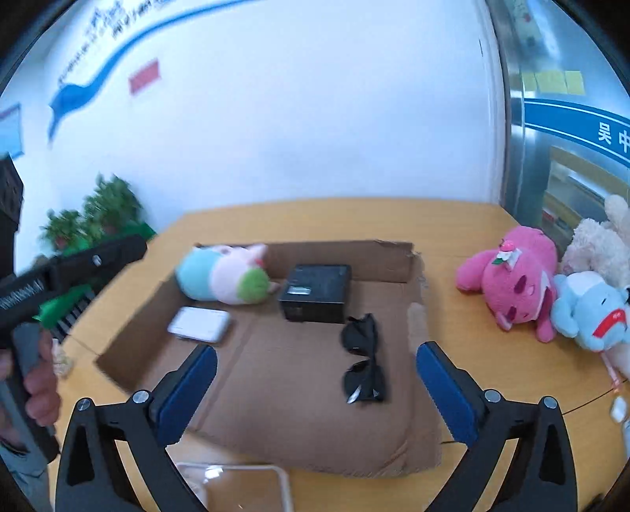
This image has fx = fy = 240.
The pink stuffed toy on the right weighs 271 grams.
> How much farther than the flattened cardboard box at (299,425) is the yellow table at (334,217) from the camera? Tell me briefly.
Just about 47.8 cm.
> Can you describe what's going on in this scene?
A shallow cardboard box sits on a light wooden table with a few small items inside it, seen between two gripper fingers with blue pads. Colorful stuffed toys rest on the table to the right, and a person's hand holds a black device at the left. Green plants and a white wall with blue decoration are in the background.
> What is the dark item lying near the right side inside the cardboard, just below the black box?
It is a pair of black sunglasses.
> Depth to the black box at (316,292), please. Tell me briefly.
Depth: 39.3 cm.
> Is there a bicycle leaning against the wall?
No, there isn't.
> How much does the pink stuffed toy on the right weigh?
271 grams
